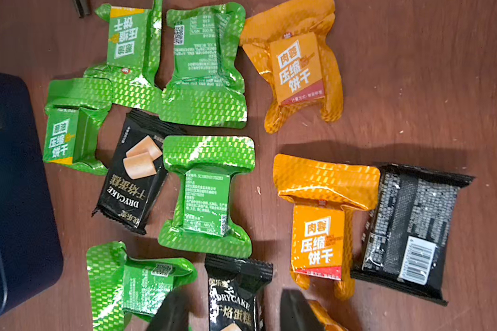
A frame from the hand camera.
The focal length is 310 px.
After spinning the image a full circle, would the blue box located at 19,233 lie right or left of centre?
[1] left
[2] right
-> [1]
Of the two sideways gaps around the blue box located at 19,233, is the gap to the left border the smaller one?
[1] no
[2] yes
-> [2]
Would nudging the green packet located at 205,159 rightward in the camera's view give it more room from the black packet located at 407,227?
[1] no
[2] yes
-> [1]
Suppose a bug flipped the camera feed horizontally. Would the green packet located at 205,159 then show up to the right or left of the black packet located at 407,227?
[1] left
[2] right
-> [2]
